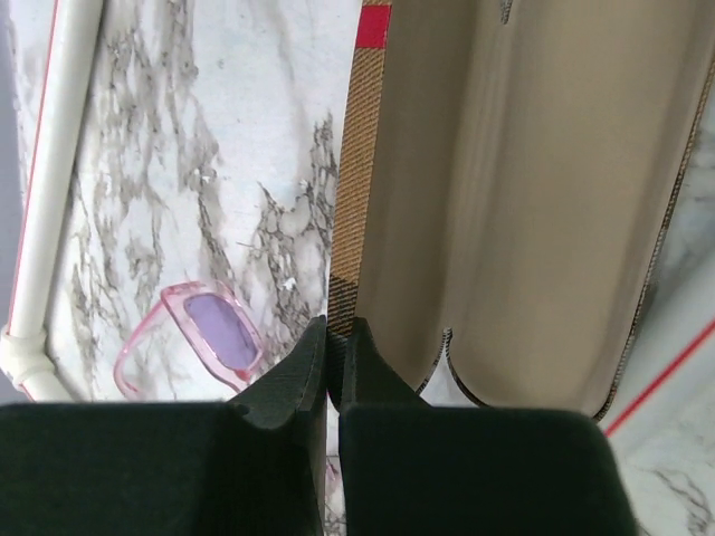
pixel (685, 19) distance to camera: 13.4 cm
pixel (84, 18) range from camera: 28.3 cm
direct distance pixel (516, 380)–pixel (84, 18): 33.9 cm
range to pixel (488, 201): 16.4 cm
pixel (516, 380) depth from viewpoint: 16.9 cm
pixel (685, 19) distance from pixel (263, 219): 19.8 cm
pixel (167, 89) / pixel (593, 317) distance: 27.0 cm
